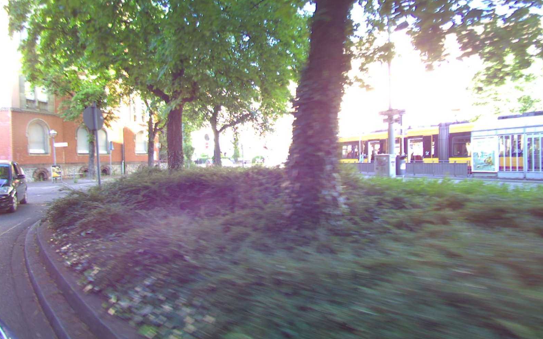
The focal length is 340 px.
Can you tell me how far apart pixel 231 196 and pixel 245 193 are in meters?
0.50

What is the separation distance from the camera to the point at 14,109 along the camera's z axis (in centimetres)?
2470

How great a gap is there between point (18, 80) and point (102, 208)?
26.1m

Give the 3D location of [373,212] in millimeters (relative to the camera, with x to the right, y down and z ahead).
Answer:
(1651, 669, 5553)

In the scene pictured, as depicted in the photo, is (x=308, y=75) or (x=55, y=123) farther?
(x=55, y=123)

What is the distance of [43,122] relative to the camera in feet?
88.4

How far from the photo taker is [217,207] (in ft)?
20.2

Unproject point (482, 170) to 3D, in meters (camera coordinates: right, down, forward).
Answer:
(11.33, 0.07, 18.42)

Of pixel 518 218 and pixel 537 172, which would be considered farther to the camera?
pixel 537 172

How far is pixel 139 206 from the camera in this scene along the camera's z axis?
6.53 metres

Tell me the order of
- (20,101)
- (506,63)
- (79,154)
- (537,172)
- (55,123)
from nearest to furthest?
(506,63)
(537,172)
(20,101)
(55,123)
(79,154)

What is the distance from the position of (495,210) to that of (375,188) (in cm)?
261

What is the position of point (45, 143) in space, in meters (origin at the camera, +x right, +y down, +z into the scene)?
(-18.06, -1.99, 27.32)

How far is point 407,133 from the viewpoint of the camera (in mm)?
15480

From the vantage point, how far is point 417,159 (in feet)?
88.0

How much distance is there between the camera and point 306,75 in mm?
4484

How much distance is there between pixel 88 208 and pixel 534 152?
18.7 metres

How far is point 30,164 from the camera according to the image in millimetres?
25929

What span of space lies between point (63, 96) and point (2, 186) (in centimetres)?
1663

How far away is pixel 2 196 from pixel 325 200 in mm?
10089

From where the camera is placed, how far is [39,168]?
26602 mm

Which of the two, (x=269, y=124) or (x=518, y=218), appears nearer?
(x=518, y=218)

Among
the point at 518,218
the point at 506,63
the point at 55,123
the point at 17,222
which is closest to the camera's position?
the point at 518,218
